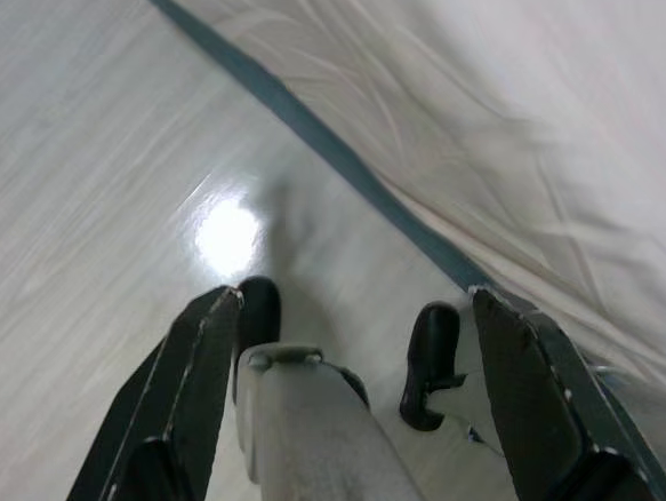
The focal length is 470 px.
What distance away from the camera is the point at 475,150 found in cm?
31.6

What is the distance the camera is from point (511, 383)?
0.092 m

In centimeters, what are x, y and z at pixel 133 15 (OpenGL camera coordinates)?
(-26.4, 31.0, -60.5)

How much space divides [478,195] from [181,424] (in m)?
0.312

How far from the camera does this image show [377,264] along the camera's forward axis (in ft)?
2.169

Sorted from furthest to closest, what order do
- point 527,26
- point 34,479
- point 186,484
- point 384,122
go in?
point 34,479
point 384,122
point 527,26
point 186,484

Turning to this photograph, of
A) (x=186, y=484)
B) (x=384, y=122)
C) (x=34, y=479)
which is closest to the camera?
(x=186, y=484)

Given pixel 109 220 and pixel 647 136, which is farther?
pixel 109 220

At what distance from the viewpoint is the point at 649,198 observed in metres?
0.293

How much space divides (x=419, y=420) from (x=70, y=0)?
71.2 centimetres

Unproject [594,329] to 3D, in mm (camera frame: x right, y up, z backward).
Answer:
(205, -62, -363)

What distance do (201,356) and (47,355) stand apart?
63.4 cm

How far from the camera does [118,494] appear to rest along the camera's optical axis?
2.42 inches

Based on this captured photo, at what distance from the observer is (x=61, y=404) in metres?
0.600

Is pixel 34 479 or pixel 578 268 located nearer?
pixel 578 268

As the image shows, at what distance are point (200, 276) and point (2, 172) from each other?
28.3 cm

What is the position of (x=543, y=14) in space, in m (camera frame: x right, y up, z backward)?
(0.122, 0.137, -0.269)

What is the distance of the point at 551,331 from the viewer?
8.6cm

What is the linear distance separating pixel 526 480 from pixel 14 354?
68.4 cm

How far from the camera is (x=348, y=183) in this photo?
0.656 meters

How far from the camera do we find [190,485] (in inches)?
3.00

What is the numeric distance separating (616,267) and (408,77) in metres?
0.190

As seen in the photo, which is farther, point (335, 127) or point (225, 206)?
point (225, 206)
